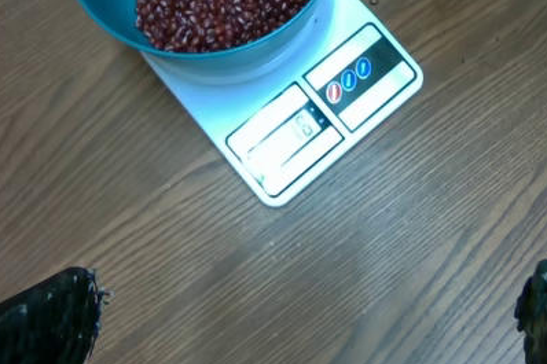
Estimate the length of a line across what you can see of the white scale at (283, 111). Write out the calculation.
True size ≈ 15.3 cm
Opposite edges: (207, 135), (364, 6)
Size in pixels = √((364 − 207)² + (135 − 6)²) = 203 px
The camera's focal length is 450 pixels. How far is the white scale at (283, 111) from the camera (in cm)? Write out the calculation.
Distance = focal length × true size / size in pixels = 450 × 15.3 / 203 = 33.9 cm
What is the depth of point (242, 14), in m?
0.301
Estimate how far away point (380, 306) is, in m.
0.314
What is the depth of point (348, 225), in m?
0.327
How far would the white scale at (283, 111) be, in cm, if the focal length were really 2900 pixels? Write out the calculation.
Distance = focal length × true size / size in pixels = 2900 × 15.3 / 203 = 218.6 cm
